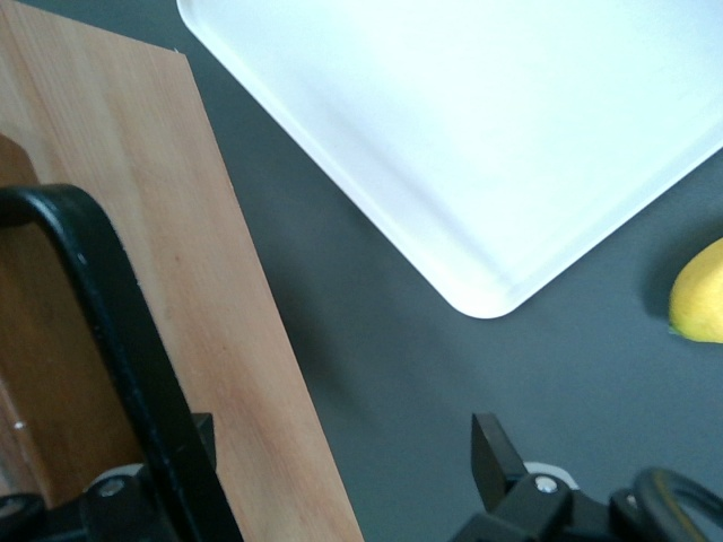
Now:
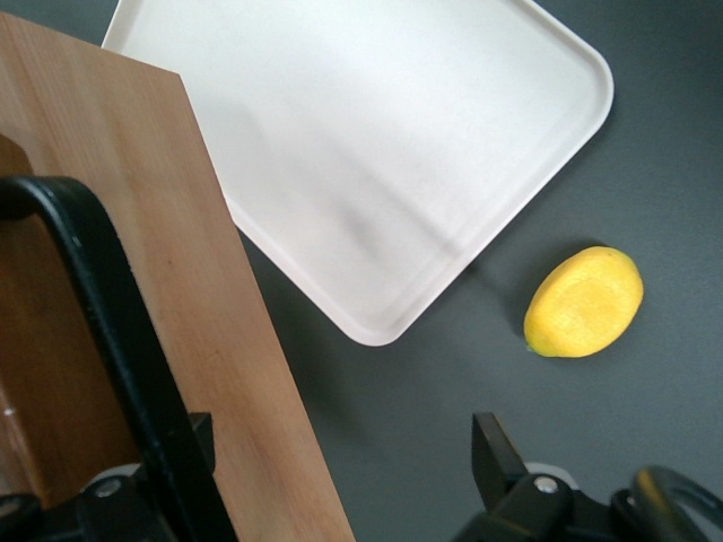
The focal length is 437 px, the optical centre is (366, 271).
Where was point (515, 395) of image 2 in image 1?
[638, 379]
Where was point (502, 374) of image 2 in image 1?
[625, 356]
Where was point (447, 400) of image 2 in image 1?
[557, 379]
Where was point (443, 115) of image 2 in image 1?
[598, 62]
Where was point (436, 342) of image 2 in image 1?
[553, 318]
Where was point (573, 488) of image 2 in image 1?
on the gripper
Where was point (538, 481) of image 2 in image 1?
on the gripper
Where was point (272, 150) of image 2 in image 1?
[381, 95]
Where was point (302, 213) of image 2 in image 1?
[410, 169]
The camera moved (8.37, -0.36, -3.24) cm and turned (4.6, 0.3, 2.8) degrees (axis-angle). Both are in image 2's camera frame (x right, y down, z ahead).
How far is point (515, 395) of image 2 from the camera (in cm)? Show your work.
Match in image 1: (638, 379)
Lens distortion: small
With the camera's turn undone = (638, 379) rotated by (-4.6, -0.3, -2.8) degrees = (647, 403)
Shift in x = 647 - 515 = 132 px
Pixels from centre = 647 - 366 = 281 px
Depth = (focal length * move right - pixels from centre * move ahead) / shift = (437 * 8.37 - 281 * (-3.24)) / 132 = (3657.69 - (-910.44)) / 132 = 4568.13 / 132 = 34.6 cm
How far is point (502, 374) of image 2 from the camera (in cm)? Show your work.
Match in image 1: (625, 356)
Lens distortion: small
With the camera's turn undone = (625, 356) rotated by (-4.6, -0.3, -2.8) degrees = (631, 380)
Shift in x = 631 - 502 = 129 px
Pixels from centre = 631 - 366 = 265 px
Depth = (focal length * move right - pixels from centre * move ahead) / shift = (437 * 8.37 - 265 * (-3.24)) / 129 = (3657.69 - (-858.6)) / 129 = 4516.29 / 129 = 35.0 cm
